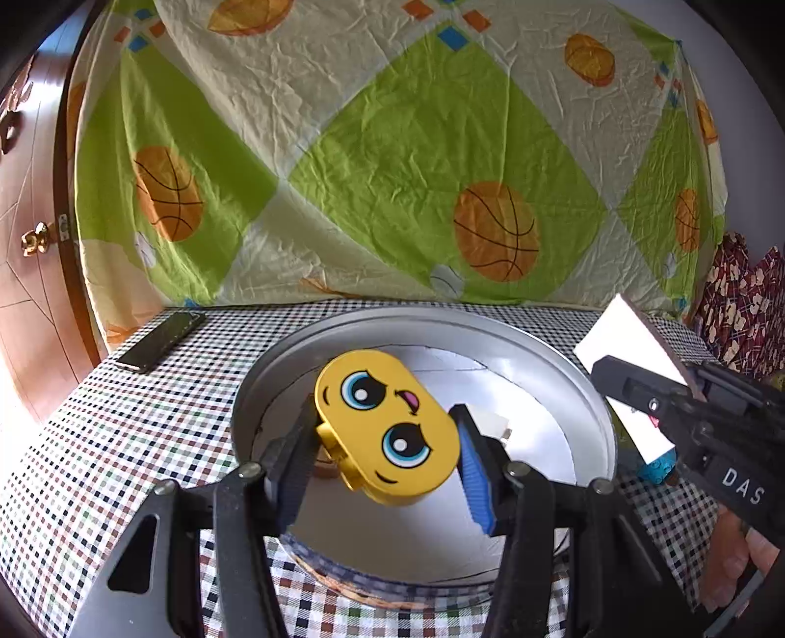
Before I do anything, I need to know how wide the yellow toy is. Give it in centimetres. Round it. Just the number.
=> 4
Which is at less depth: the yellow toy or the basketball sheet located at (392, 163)?
=> yellow toy
